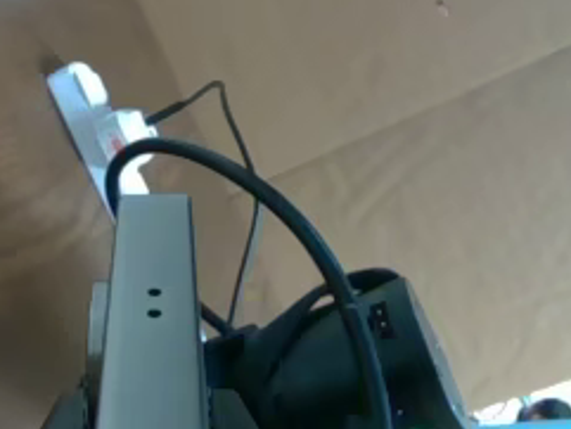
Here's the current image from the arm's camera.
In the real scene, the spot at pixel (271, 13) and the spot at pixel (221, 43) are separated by 81 mm, point to point.
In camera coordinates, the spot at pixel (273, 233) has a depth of 1086 mm.
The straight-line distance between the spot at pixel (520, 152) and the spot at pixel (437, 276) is 193 mm.
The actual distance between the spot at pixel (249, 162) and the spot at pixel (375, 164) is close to 170 mm.
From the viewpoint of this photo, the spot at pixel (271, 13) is 1045 mm away.
